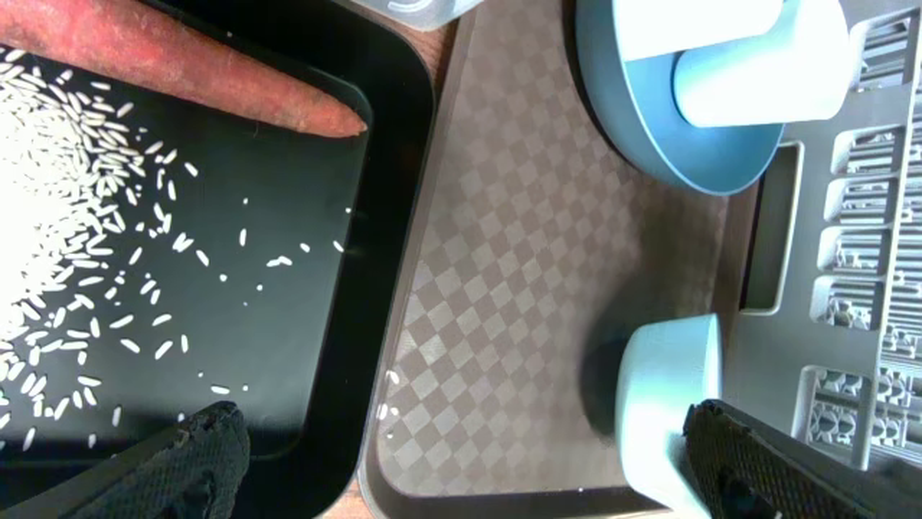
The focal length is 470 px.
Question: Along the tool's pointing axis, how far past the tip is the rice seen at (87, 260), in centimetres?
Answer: 6.9 centimetres

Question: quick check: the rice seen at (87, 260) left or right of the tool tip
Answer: left

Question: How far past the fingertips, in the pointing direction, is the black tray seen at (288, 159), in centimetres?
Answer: 11.8 centimetres

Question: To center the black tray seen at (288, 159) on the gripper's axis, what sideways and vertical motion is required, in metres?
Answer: left by 0.071 metres, up by 0.025 metres

